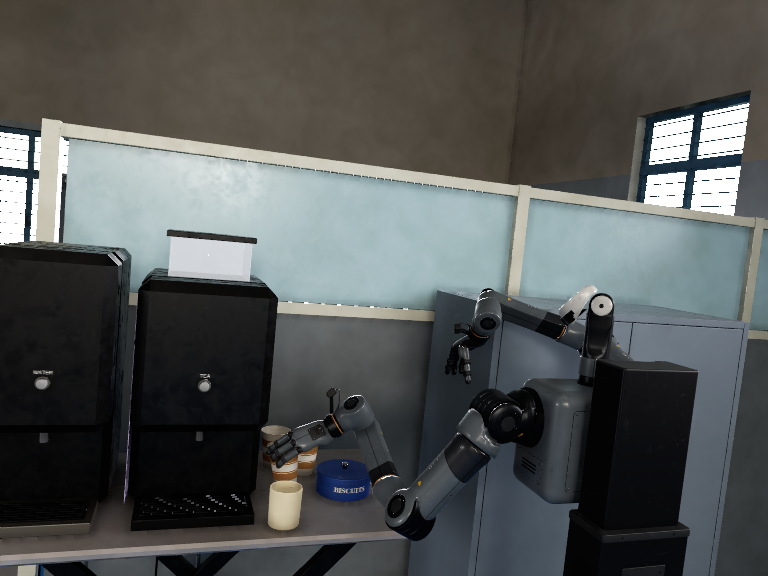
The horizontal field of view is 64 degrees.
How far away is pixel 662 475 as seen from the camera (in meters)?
1.213

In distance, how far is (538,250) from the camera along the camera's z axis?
2.408m

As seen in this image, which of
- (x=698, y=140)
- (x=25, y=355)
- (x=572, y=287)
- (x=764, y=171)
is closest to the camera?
(x=25, y=355)

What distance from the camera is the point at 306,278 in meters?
2.130

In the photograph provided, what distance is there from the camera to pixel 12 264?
1.292 m

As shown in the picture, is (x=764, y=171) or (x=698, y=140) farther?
(x=698, y=140)

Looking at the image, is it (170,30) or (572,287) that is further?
(170,30)

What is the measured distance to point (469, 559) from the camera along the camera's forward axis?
188.0 centimetres

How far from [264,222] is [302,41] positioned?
4870 millimetres

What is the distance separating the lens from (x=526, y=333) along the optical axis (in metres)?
1.862

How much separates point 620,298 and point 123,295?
193.0 cm

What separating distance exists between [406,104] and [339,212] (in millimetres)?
4934

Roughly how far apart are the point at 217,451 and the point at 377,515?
451 mm

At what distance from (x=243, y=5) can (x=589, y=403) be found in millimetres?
6004

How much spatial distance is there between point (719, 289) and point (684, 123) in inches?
106.47

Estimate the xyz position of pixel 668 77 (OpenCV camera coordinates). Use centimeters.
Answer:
(228.2, -168.9, 489.6)

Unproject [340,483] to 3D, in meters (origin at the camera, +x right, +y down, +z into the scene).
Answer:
(-0.119, 0.533, 1.664)

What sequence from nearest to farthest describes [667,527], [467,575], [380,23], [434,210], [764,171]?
[667,527], [467,575], [434,210], [764,171], [380,23]

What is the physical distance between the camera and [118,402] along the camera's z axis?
1639 millimetres

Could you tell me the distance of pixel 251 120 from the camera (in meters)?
6.240

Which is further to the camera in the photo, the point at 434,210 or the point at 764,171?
the point at 764,171

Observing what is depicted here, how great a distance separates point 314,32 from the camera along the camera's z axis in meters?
6.348

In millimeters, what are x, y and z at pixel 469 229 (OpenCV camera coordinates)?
(323, -221, 2306)
